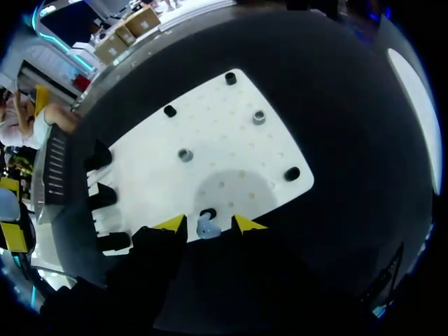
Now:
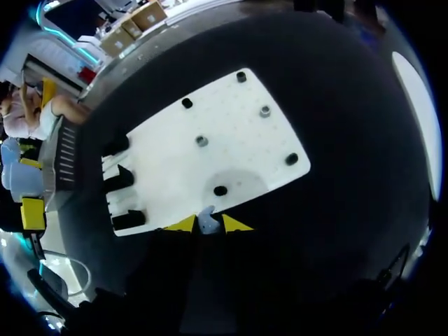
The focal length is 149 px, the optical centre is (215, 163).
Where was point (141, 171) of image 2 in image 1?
[124, 188]
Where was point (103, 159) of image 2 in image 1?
[88, 173]
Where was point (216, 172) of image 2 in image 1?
[202, 190]
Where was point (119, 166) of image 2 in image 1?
[99, 184]
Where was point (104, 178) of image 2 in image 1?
[89, 194]
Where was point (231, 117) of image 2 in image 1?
[219, 126]
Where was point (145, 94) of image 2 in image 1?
[129, 102]
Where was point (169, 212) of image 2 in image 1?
hidden
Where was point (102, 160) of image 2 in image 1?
[87, 175]
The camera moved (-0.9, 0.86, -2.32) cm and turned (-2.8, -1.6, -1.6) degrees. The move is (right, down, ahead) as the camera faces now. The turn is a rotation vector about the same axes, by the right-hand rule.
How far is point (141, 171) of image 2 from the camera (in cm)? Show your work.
Same point in image 1: (124, 188)
Lens distortion: too large to triangulate
Estimated depth ≈ 18.9 cm
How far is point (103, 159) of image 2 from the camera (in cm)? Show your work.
Same point in image 1: (88, 173)
Lens distortion: too large to triangulate
Estimated depth ≈ 22.4 cm
